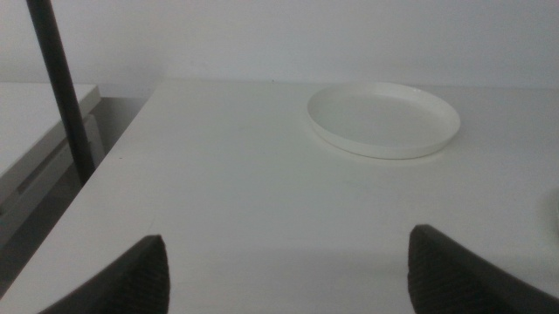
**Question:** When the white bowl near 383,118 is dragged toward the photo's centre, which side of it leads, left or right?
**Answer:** Left.

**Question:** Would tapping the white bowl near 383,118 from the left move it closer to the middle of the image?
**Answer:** No.

